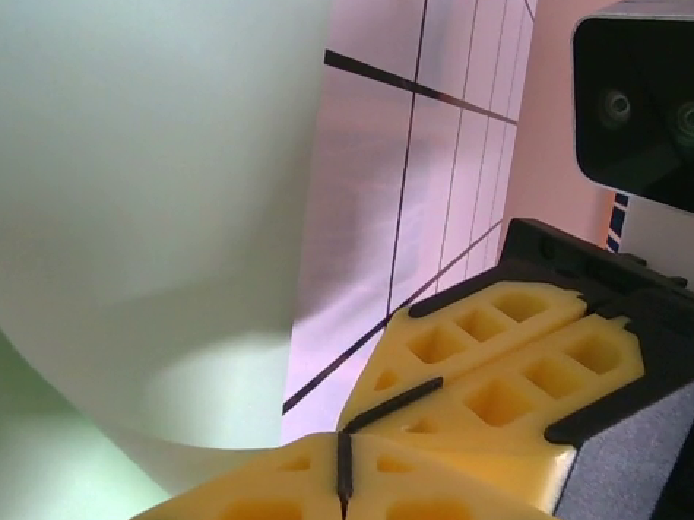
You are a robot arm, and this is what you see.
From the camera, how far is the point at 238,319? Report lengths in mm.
~136 millimetres
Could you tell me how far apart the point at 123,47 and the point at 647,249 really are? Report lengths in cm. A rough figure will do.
~14 centimetres
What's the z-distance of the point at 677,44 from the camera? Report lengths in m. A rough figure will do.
~0.11 metres
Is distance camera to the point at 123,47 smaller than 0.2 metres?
Yes
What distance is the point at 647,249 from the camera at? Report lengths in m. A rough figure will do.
~0.16 metres
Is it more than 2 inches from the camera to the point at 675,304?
Yes
